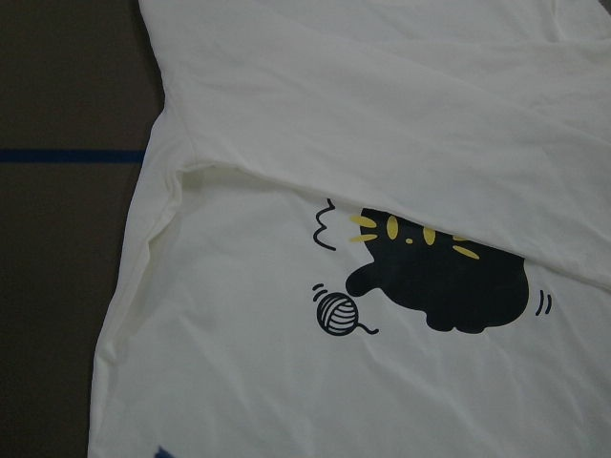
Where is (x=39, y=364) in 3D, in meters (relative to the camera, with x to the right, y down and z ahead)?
(-0.161, 0.081, 0.267)

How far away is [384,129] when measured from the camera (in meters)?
0.358

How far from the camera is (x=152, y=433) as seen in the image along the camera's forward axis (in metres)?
0.271

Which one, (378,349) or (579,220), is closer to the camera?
(378,349)

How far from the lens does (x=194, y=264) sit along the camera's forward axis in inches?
11.83

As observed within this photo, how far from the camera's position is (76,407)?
10.44 inches

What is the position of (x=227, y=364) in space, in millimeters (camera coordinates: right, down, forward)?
(-51, 86, 290)

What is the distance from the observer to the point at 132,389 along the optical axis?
0.273m

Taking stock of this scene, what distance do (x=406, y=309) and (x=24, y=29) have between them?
1.129 ft

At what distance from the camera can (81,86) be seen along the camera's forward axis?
0.317 m

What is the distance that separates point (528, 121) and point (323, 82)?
183mm

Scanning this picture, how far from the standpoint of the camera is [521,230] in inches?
14.14

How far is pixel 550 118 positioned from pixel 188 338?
1.158 feet

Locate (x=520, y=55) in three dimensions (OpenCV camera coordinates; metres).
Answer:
(0.201, -0.165, 0.415)

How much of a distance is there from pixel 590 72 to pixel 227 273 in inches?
15.61

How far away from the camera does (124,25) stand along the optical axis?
33.7 cm

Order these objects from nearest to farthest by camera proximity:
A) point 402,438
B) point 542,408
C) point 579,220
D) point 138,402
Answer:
point 138,402 → point 402,438 → point 542,408 → point 579,220

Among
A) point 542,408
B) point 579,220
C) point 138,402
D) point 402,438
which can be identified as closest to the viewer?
point 138,402

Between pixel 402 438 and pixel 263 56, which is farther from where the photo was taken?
pixel 263 56

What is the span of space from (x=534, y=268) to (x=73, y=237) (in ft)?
1.117

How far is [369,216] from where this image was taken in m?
0.338

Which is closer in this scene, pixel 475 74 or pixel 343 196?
pixel 343 196

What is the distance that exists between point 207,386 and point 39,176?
0.178 metres
